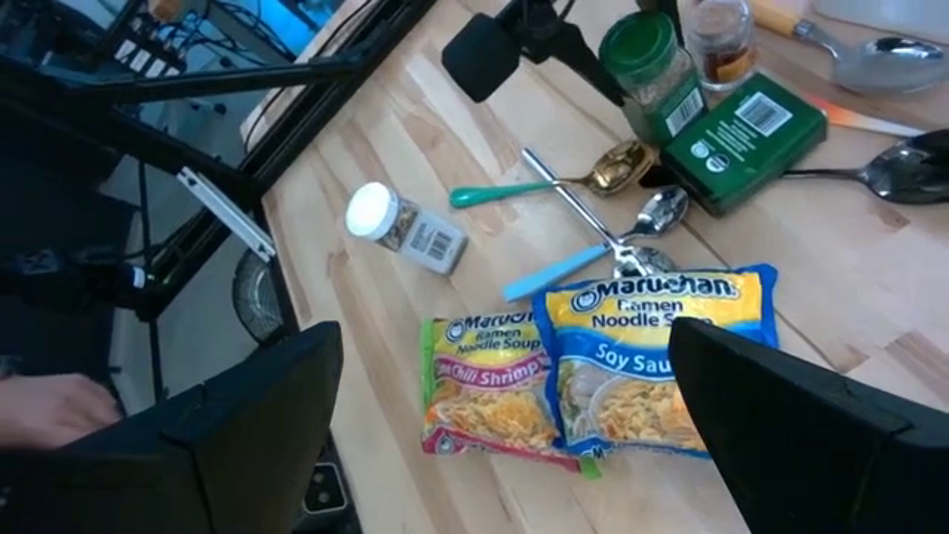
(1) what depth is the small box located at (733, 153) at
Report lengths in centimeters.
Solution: The camera is 30.9 cm from the small box located at (733, 153).
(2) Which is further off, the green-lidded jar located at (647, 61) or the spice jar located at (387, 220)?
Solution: The spice jar is the more distant one.
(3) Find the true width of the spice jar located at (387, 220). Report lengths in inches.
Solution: Roughly 1.6 in.
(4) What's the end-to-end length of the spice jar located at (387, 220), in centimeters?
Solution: It measures roughly 10.6 cm.
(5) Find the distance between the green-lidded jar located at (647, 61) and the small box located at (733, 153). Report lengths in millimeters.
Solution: That's roughly 86 mm.
